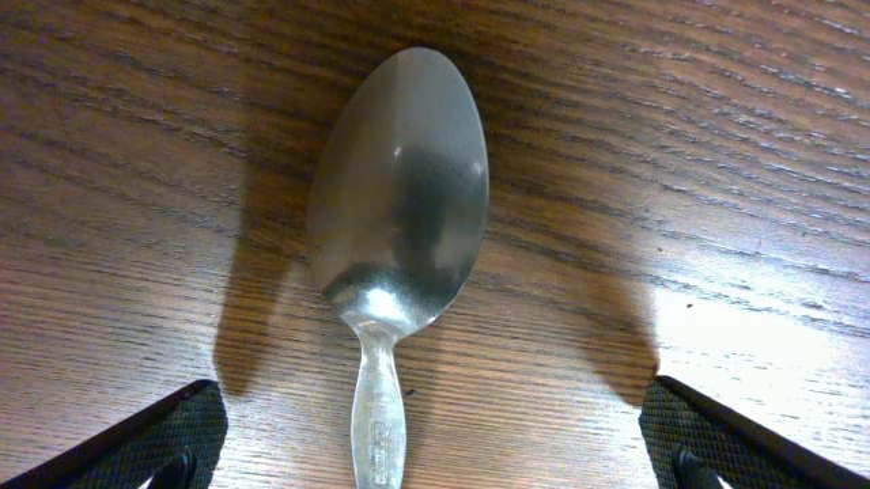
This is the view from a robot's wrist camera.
### Find: distance between gripper tips and the shiny metal spoon at pixel (400, 190). Roughly is fine.
Roughly 5 cm.

